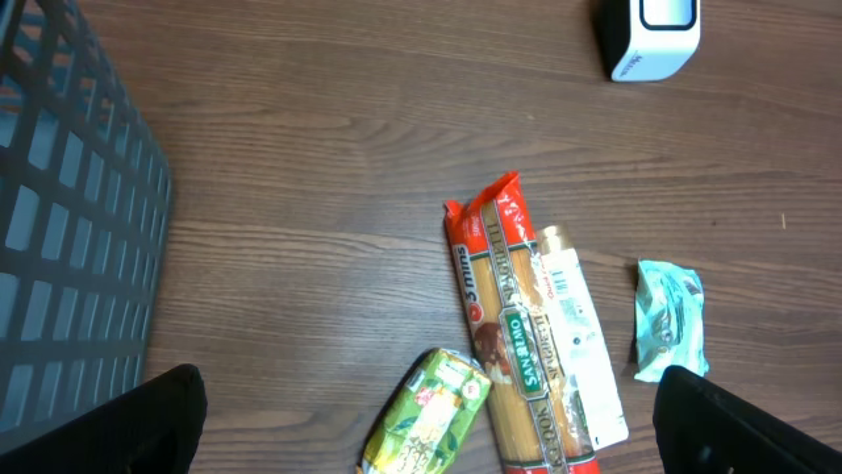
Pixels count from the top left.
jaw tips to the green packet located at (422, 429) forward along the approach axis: 7 inches
